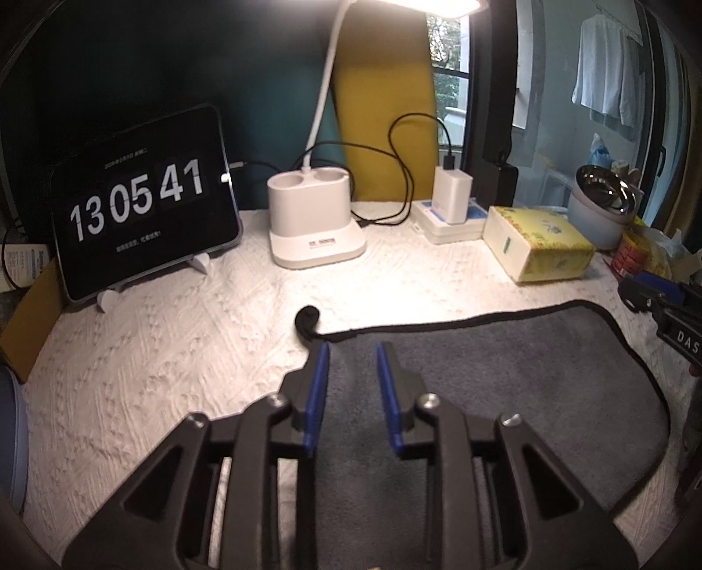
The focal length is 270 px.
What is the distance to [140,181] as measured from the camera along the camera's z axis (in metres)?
0.220

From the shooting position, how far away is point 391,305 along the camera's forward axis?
22.8 cm

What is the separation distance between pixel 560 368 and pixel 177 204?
0.399 metres

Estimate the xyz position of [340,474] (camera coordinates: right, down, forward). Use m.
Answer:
(-0.005, 0.099, 0.113)

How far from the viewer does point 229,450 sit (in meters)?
0.066

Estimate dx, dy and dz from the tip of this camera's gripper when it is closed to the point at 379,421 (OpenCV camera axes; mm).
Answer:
(17, 45, 10)

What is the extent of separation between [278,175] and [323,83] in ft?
0.378

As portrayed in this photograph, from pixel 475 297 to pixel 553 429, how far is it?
0.142 m

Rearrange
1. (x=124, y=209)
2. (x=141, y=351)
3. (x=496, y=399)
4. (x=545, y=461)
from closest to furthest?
(x=545, y=461)
(x=496, y=399)
(x=141, y=351)
(x=124, y=209)

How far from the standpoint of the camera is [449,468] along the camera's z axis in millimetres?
51

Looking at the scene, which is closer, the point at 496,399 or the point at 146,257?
the point at 496,399

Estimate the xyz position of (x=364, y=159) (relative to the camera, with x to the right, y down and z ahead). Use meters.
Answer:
(0.019, -0.156, 0.312)

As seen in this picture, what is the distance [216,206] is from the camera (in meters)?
0.267

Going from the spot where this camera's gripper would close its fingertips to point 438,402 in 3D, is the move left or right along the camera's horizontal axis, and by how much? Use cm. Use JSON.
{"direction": "right", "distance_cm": 2.8}

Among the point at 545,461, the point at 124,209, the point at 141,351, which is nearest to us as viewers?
the point at 545,461

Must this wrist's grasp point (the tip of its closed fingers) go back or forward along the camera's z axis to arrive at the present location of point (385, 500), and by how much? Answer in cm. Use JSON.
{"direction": "back", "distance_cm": 2.8}

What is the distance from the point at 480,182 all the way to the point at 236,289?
0.331 meters

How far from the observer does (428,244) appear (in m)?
0.304

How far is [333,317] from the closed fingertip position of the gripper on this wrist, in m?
0.089

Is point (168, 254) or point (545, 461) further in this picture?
point (168, 254)

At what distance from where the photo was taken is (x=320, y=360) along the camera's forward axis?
0.102m

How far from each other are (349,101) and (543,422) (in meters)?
0.349

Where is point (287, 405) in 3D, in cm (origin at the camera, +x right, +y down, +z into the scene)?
(-1.9, 3.8, 7.7)

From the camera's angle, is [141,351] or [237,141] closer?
[141,351]

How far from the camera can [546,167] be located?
165.3 cm

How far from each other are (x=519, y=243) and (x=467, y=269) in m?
0.064

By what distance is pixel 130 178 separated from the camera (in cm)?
21.3
